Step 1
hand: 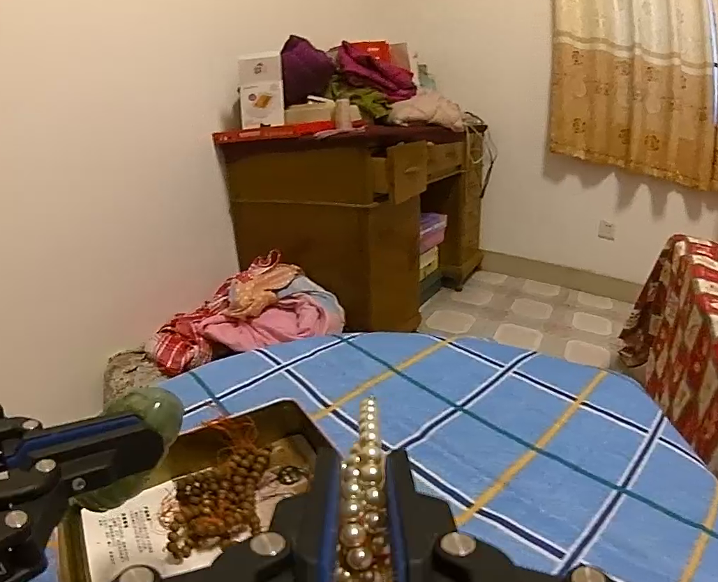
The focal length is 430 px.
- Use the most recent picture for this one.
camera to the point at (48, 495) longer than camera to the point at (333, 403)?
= no
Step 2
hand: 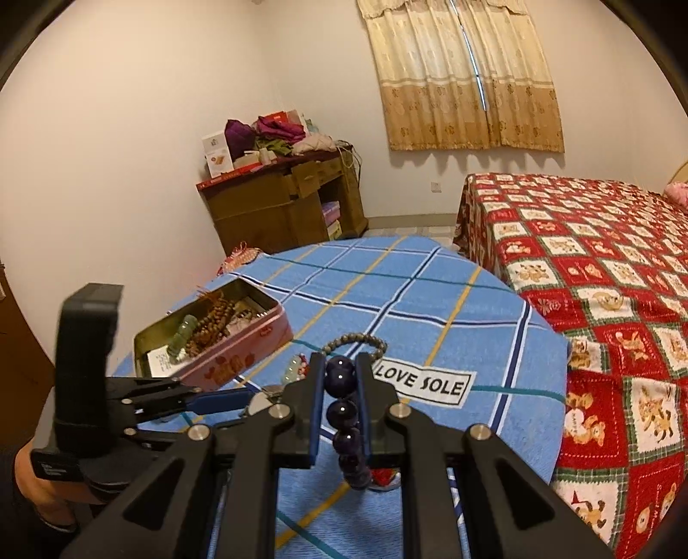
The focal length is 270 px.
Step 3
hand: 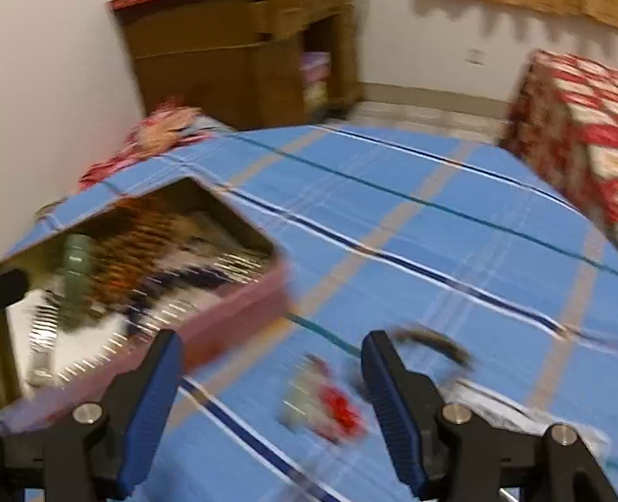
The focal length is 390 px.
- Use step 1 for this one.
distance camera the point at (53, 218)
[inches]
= 35.8
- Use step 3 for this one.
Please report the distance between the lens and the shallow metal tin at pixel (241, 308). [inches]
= 8.5
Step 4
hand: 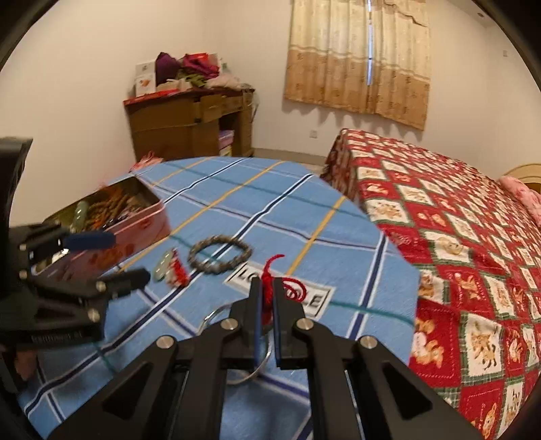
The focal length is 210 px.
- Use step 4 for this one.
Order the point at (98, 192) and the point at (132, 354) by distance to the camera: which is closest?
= point at (132, 354)
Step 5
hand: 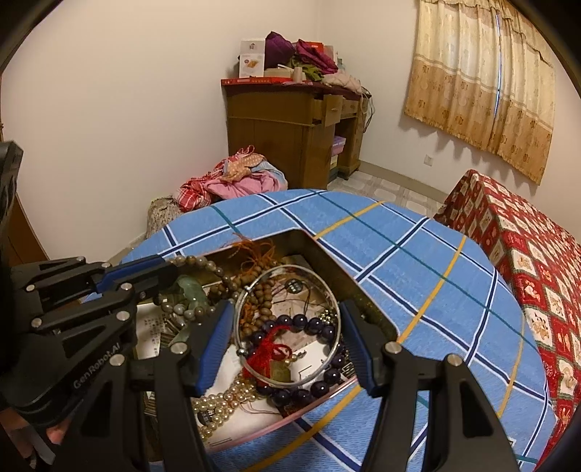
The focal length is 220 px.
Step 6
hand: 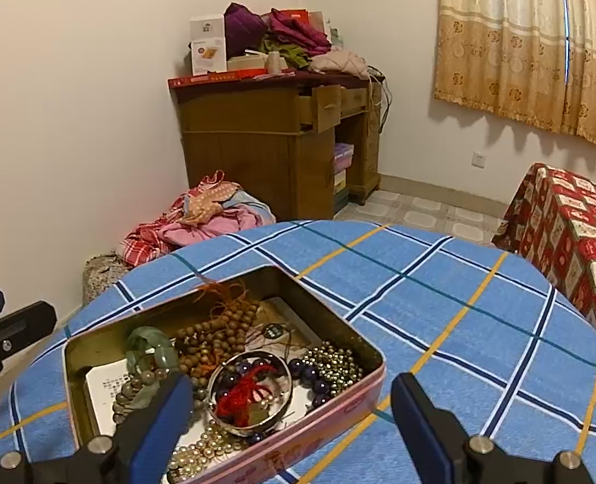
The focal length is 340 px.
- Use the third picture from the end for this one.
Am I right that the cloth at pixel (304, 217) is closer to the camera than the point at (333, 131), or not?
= yes
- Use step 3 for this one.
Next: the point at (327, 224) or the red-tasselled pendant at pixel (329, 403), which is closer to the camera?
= red-tasselled pendant at pixel (329, 403)
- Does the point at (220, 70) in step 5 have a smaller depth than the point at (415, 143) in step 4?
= yes
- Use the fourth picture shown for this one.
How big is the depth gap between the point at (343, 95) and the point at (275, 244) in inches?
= 52.4
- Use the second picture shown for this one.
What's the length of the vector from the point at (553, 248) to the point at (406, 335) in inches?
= 13.5
